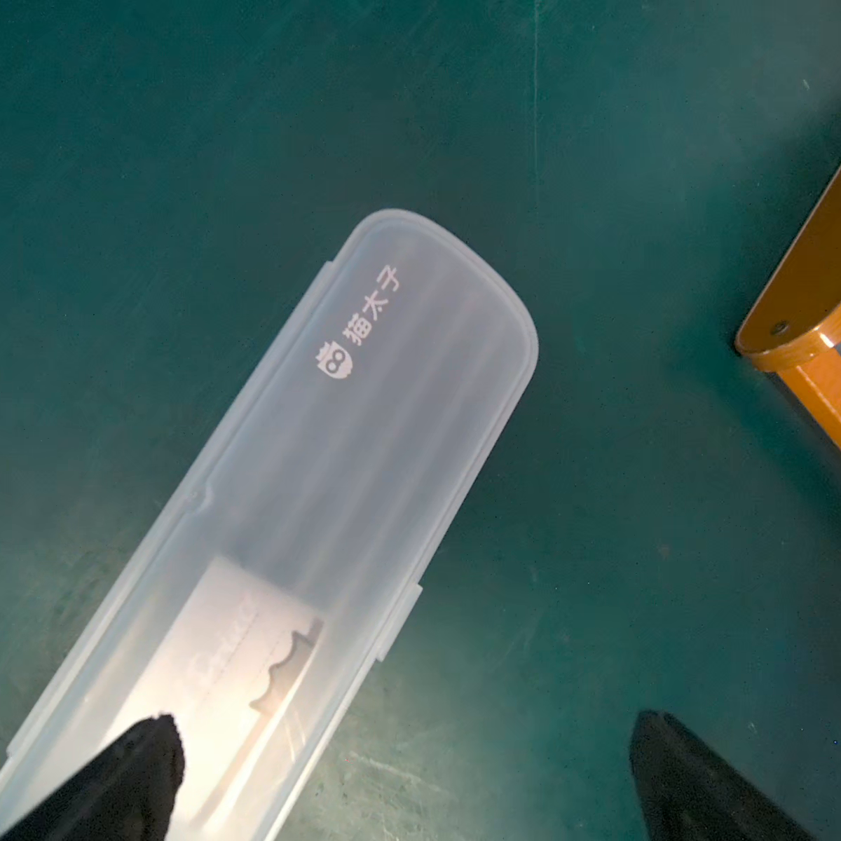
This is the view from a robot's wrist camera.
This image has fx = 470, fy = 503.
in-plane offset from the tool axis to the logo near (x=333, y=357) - left by 0.9 inches, up by 1.8 inches
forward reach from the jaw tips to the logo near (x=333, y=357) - 3.0 inches
